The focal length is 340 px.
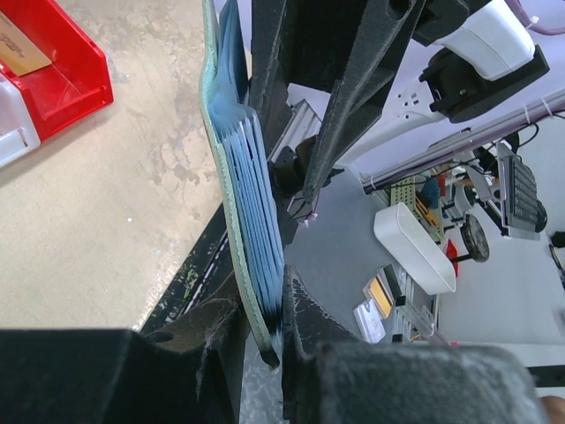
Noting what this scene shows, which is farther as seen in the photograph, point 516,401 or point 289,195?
point 289,195

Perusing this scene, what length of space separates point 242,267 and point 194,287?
0.437 meters

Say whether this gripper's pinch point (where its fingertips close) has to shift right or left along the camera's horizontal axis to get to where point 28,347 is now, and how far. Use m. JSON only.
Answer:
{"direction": "left", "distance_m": 0.016}

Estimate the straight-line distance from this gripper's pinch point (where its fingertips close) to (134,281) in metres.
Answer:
0.358

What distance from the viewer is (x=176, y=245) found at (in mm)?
506

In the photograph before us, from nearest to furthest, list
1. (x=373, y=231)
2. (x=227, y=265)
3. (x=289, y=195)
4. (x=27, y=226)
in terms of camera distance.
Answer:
1. (x=27, y=226)
2. (x=227, y=265)
3. (x=289, y=195)
4. (x=373, y=231)

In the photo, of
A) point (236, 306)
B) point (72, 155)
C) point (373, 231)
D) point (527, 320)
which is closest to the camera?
point (236, 306)

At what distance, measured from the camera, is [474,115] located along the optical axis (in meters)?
0.476

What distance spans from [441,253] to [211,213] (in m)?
0.733

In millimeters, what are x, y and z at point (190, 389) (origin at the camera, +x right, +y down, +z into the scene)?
(-14, 26, 51)

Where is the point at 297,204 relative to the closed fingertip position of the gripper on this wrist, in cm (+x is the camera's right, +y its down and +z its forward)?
(3.2, -4.7, 58.3)

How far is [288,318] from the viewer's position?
0.289ft

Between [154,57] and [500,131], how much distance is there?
73.7cm

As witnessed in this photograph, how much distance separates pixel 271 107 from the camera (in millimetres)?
147

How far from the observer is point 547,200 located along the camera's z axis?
2.765 metres

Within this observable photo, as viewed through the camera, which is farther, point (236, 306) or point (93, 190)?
point (93, 190)

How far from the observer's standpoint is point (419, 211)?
1.004 meters

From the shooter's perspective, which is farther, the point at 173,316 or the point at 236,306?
the point at 173,316

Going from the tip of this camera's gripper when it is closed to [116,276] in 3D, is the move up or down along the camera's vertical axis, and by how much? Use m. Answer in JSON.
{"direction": "down", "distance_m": 0.052}

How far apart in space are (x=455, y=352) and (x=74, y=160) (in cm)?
50.5

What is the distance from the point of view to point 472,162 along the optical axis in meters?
0.863

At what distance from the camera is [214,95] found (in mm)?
108

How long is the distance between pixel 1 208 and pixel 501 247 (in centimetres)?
342.4

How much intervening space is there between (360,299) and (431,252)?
0.326m

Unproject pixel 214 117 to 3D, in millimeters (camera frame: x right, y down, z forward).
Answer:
(-21, -29, 101)

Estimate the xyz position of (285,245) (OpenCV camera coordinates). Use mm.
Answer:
(-3, 58, 666)

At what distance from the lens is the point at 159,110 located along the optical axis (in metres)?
0.561
